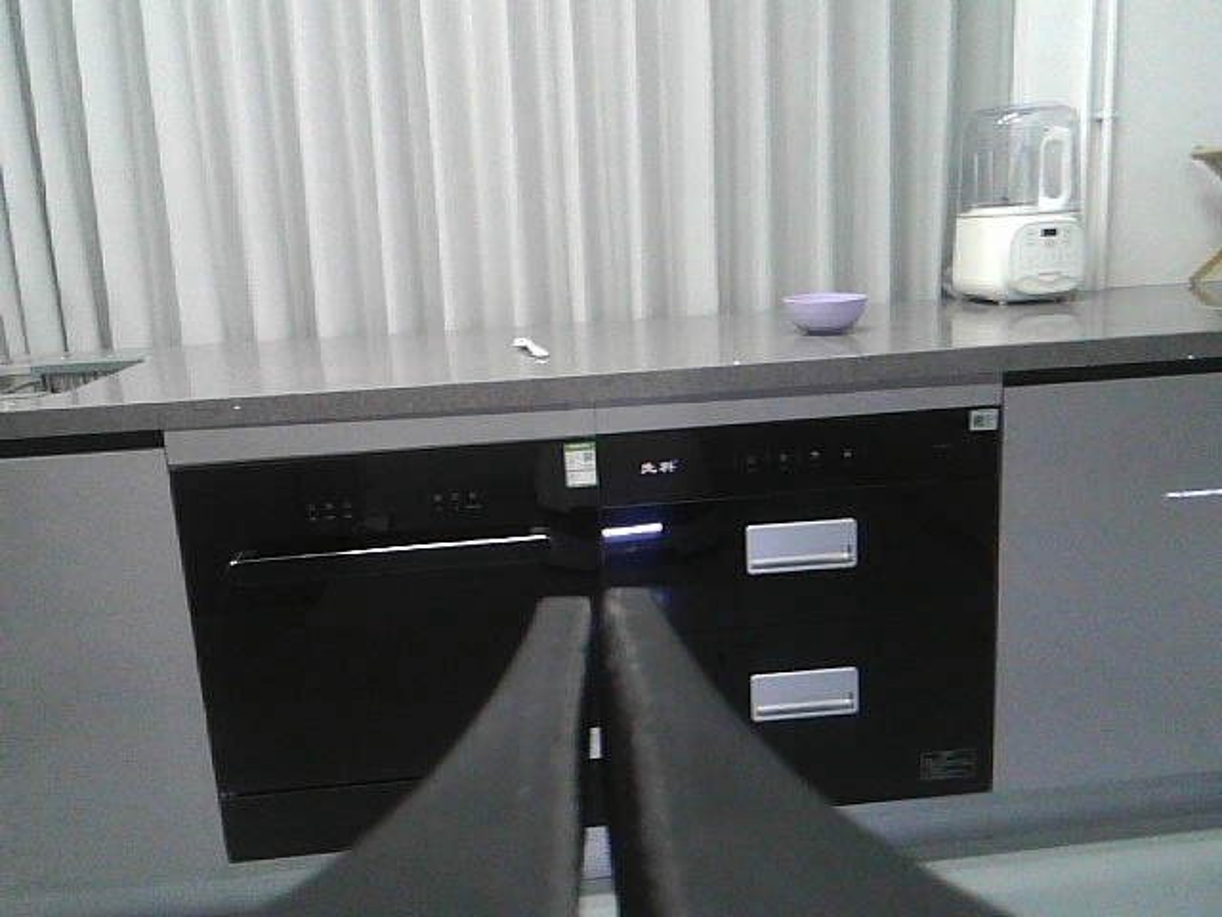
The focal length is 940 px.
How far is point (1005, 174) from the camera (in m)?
1.828
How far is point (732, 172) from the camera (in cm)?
190.8
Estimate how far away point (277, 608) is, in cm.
133.1
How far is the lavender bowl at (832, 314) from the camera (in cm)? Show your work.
Actual span ~ 11.5 cm
Endpoints: (787, 314), (862, 314)
Span in the image = 862 - 787 = 75 px
Distance from the camera = focal length * actual span / span in the image = 940 * 11.5 / 75 = 144.1 cm
